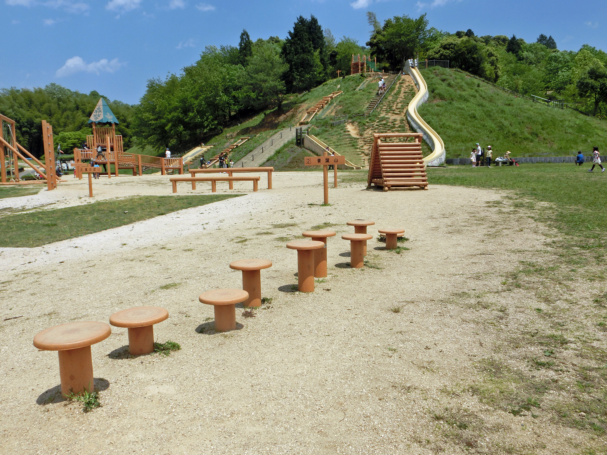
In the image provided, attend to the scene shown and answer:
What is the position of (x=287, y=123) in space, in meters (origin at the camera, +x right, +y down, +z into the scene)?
(-1.70, -11.25, 47.31)

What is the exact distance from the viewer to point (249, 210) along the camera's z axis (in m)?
12.2

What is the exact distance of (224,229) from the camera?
976cm

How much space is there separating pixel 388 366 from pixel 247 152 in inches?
1469

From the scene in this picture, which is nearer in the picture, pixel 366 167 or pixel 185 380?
pixel 185 380

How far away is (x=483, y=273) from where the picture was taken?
18.9 ft

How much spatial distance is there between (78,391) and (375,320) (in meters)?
2.69

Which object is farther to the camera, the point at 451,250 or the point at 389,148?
the point at 389,148

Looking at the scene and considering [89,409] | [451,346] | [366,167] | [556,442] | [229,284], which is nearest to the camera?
[556,442]

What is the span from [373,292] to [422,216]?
516 centimetres

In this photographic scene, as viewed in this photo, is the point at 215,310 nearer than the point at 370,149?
Yes

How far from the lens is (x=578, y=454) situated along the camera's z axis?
7.96 feet

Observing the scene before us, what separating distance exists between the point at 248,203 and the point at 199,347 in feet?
31.6

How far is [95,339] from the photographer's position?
10.2 feet

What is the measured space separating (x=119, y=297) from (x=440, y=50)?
56.9 m

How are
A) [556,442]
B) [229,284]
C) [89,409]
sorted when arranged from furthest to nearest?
[229,284] > [89,409] > [556,442]

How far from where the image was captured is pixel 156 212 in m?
12.2

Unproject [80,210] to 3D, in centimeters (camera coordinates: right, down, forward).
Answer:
(-668, -51, 1312)

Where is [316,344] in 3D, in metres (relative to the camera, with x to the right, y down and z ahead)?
(0.12, 1.05, 3.96)

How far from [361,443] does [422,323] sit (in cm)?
190

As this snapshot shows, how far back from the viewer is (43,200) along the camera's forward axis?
50.7ft

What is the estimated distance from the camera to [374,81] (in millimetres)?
49406

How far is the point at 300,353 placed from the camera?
379 cm
